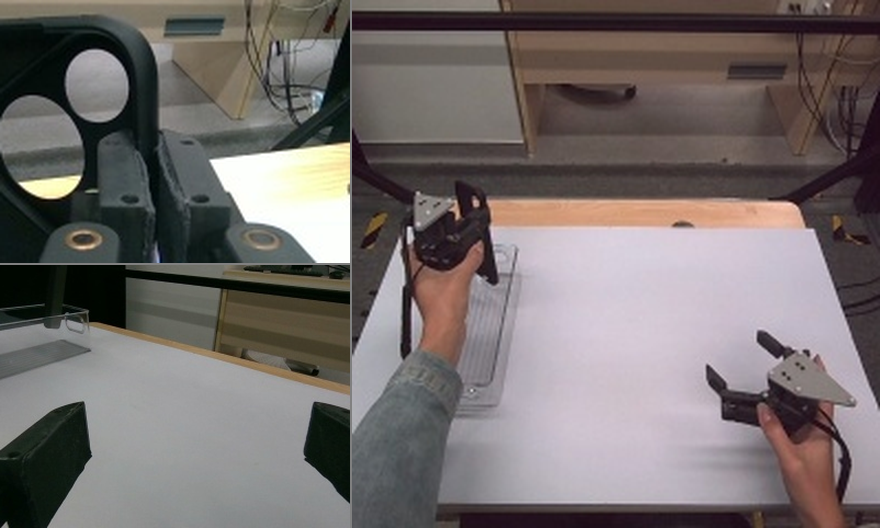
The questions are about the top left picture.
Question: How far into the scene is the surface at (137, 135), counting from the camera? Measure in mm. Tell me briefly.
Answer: The estimated depth of the surface at (137, 135) from the camera is 114 millimeters.

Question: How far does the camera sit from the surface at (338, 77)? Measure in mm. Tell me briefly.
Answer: From where the picture was taken, the surface at (338, 77) is about 1503 millimeters away.

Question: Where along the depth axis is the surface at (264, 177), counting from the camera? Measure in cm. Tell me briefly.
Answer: Measured from the camera, the surface at (264, 177) is 45.4 centimeters away.

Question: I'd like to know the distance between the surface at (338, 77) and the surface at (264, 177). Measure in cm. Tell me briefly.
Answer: The real-world distance between the surface at (338, 77) and the surface at (264, 177) is approximately 114.7 centimeters.

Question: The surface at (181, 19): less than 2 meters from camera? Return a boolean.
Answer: true

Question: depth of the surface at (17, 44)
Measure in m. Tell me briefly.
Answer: The range from the camera to the surface at (17, 44) is 0.132 meters.

